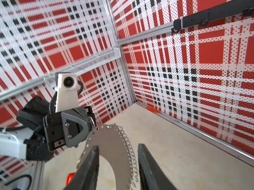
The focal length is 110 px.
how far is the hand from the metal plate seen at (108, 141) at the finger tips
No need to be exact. 7 centimeters
